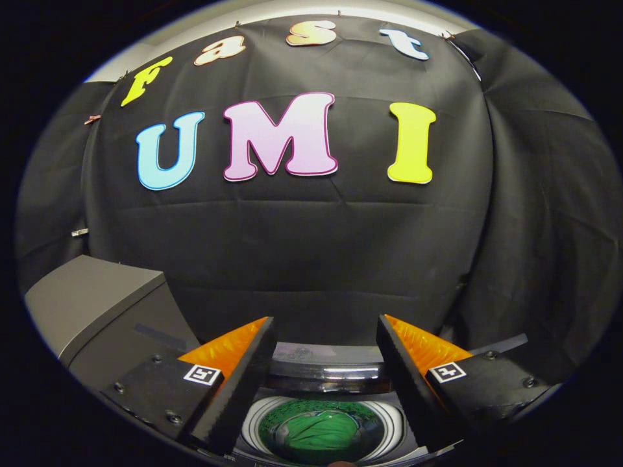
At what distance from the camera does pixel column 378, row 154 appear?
Maybe 56.1 cm.
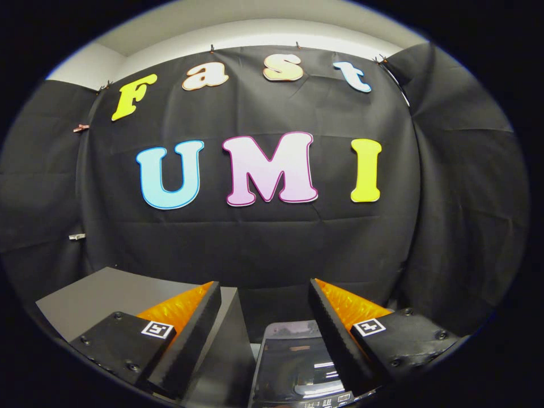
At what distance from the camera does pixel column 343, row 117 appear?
Maybe 68.6 cm.
